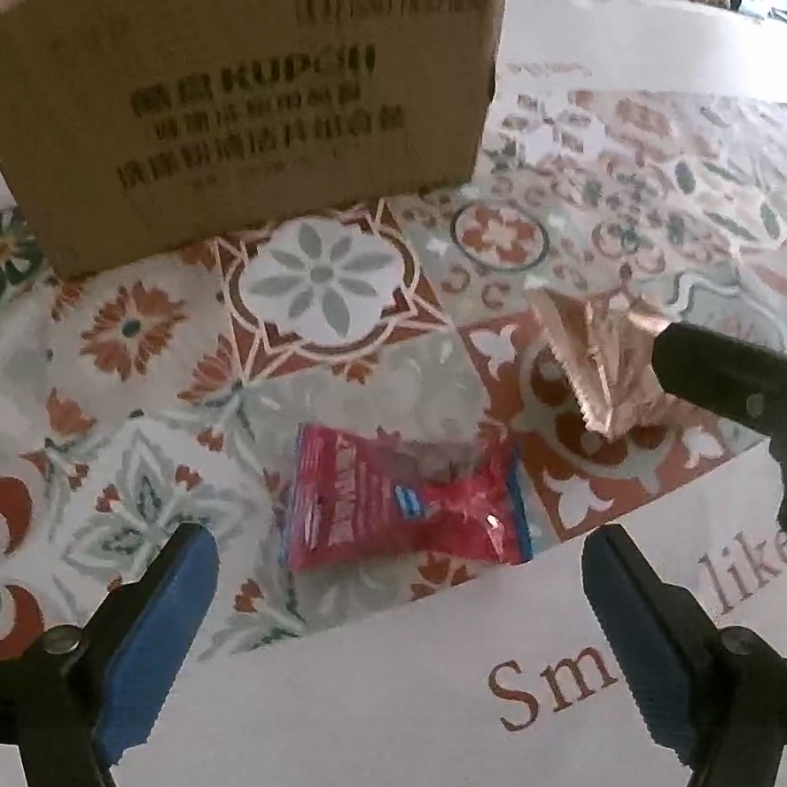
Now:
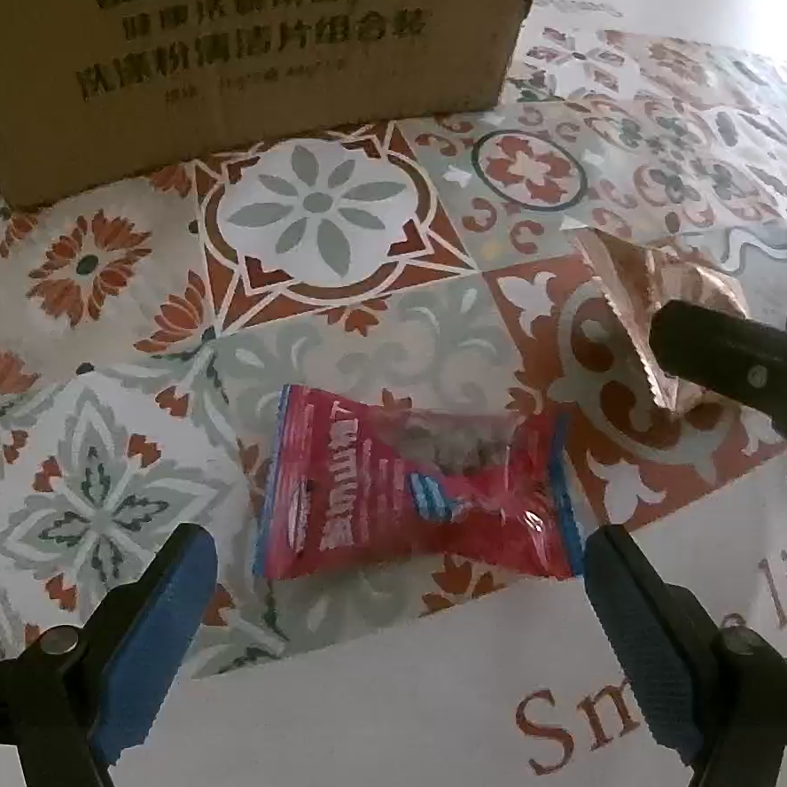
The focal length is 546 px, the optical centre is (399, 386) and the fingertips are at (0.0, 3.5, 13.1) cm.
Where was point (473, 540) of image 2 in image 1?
[447, 537]
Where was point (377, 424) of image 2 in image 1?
[372, 452]
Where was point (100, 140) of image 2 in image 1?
[137, 222]
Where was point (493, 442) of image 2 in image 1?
[461, 462]
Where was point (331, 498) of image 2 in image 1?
[337, 508]
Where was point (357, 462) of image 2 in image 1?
[355, 480]
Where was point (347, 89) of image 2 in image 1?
[343, 174]
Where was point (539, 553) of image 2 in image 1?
[495, 544]
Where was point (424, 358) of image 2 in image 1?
[410, 400]
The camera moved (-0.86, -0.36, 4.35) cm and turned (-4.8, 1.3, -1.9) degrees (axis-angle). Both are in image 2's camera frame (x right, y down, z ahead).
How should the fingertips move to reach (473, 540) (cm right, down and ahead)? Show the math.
In image 1: (447, 537)
Lens distortion: small
With the camera's turn undone = (447, 537) rotated by (4.8, -1.3, 1.9) degrees = (430, 490)
Shift in y = 490 - 540 = -50 px
Pixels from centre = 490 - 386 = 104 px
Depth = (focal length * move down - pixels from centre * move ahead) / shift = (546 * (-0.36) - 104 * 4.35) / (-50) = (-196.56 - 452.4) / (-50) = -648.96 / (-50) = 13.0 cm
Right of the camera = (x - centre x) * depth / focal length = (473 - 399) * 13.0 / 546 = 1.8 cm
Down from the camera = (y - centre y) * depth / focal length = (540 - 386) * 13.0 / 546 = 3.7 cm
From the fingertips = (right, down, depth) - fingertips = (1.8, 3.7, 13.0) - (0.0, 3.5, 13.1) = (1.8, 0.2, -0.1) cm
Between the fingers? yes
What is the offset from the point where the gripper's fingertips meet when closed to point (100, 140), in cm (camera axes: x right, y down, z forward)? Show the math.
In image 1: (137, 222)
Lens distortion: too large to triangulate
Estimated depth ≈ 17.8 cm
Right of the camera ≈ -11.9 cm
Down from the camera ≈ -9.8 cm
From the fingertips = (right, down, depth) - fingertips = (-11.9, -9.8, 17.8) - (0.0, 3.5, 13.1) = (-11.9, -13.3, 4.7) cm
Between the fingers? no
